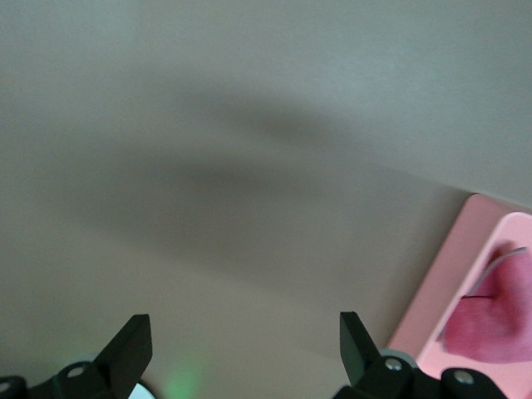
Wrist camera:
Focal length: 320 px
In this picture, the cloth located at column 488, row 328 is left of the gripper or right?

Right

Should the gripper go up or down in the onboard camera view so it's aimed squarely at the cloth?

Down

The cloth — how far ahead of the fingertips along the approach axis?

Approx. 249 mm

